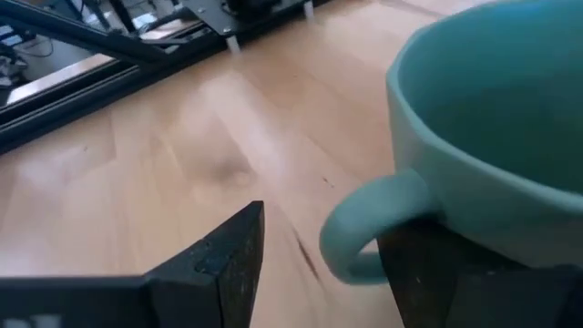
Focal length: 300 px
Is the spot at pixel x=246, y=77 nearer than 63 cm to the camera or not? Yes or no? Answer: Yes.
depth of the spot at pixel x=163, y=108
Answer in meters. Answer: The depth is 0.303 m.
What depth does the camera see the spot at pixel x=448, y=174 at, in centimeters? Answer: I'd say 7.1 cm.
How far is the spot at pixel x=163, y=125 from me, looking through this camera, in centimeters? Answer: Depth: 28.2 cm.
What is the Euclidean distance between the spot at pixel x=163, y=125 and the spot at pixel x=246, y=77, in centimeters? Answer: Around 9.5 cm.
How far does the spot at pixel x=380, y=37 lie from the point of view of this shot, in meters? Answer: Maybe 0.301 m.
